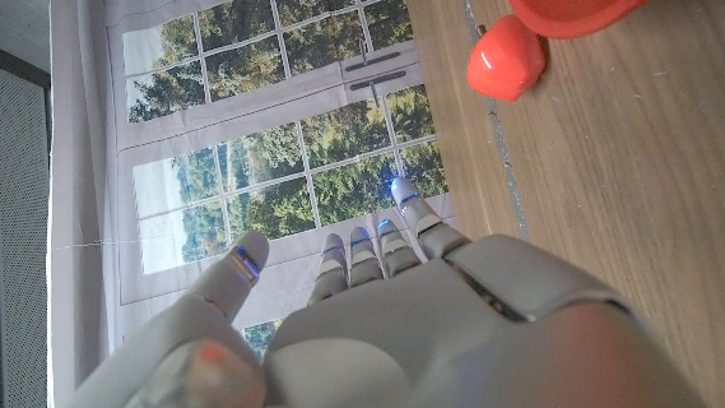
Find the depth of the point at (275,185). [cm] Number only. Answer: 61.9
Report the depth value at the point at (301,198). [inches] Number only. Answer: 24.1
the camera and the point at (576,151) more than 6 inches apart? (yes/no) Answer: yes
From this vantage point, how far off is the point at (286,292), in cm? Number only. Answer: 58.0
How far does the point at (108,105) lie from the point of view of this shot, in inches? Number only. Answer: 26.6
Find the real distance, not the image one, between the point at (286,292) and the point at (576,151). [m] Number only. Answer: 0.521
